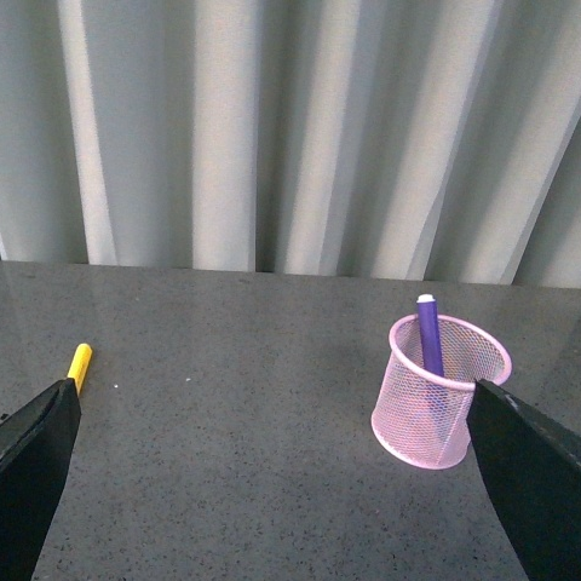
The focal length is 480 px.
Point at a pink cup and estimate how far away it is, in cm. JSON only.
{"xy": [439, 392], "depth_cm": 34.9}
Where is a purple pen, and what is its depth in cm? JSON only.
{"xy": [430, 338], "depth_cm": 39.7}
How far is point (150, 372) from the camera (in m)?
0.481
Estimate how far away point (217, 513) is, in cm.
35.1
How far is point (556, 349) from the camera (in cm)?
54.4
